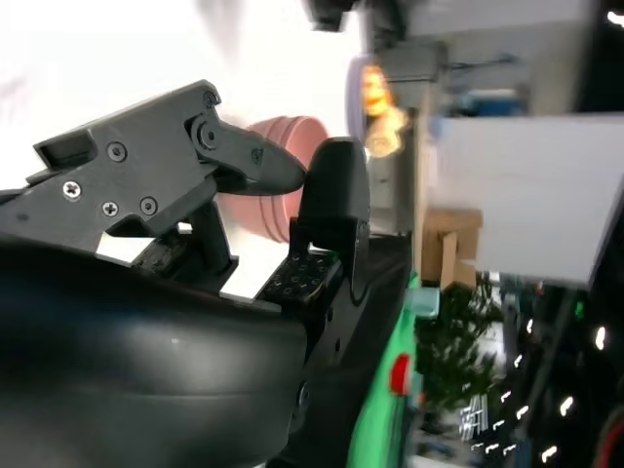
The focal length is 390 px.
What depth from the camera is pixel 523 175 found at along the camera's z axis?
81.00 inches

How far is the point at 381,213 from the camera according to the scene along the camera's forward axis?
6.853ft

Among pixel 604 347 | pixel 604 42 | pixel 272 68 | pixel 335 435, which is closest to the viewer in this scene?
pixel 272 68

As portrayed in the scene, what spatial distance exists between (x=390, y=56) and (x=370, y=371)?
186.1 centimetres

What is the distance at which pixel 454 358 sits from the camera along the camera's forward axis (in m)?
3.42

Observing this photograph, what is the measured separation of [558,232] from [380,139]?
191.6 centimetres

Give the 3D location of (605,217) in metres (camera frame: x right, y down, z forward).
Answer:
(1.581, -0.101, 2.063)

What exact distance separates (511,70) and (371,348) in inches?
112.16

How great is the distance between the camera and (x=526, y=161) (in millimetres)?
2014

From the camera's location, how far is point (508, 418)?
12.762 ft

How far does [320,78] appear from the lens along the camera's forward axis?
61.0 cm

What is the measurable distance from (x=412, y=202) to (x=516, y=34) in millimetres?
1802

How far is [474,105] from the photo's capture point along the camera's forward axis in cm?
219.6

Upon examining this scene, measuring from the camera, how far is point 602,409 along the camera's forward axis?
3479 mm

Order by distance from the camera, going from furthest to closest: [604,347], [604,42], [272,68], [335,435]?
1. [604,347]
2. [604,42]
3. [335,435]
4. [272,68]

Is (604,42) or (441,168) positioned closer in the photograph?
(441,168)

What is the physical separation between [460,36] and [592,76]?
0.99m

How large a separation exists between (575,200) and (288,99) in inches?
83.21

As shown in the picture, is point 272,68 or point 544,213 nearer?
point 272,68

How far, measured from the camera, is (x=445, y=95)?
6.899ft

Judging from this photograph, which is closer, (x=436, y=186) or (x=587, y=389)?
(x=436, y=186)

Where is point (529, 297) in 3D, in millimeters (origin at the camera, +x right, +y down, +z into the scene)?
(2157, 615, 3828)

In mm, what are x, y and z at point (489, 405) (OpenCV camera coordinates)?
(1705, 1641, 3709)
